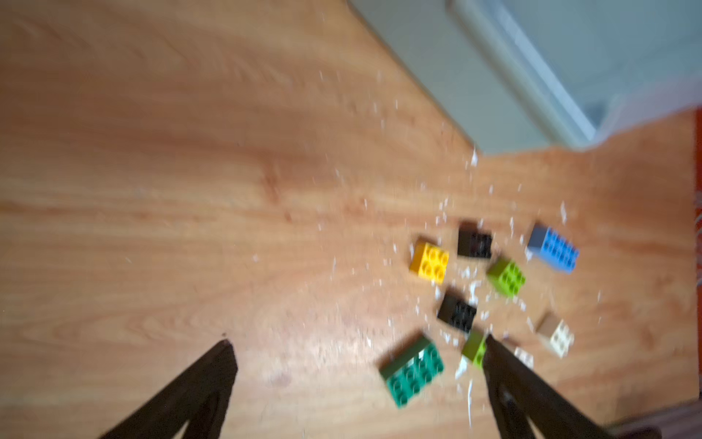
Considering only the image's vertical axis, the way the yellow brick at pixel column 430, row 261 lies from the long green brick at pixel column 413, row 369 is up.
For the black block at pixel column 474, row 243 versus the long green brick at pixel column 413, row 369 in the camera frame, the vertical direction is up.
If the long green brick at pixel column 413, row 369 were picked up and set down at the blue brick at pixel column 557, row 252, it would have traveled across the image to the right.
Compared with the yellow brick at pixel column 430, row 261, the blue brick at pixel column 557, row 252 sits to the right in the photo.
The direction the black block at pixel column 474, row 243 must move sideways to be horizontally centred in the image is left.
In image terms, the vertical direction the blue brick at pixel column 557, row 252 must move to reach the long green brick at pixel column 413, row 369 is down.
